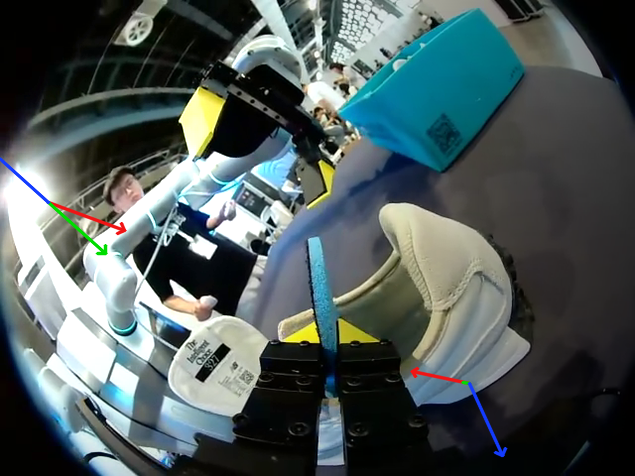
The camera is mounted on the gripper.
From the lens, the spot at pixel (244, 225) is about 374.4 cm away.
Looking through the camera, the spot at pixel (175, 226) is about 81.4 cm away.
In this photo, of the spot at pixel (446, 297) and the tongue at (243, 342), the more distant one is the tongue at (243, 342).
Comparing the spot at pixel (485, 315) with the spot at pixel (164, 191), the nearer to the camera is the spot at pixel (485, 315).
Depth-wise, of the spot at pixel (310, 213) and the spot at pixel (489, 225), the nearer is the spot at pixel (489, 225).
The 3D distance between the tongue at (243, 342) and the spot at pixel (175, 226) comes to 100.1 cm.
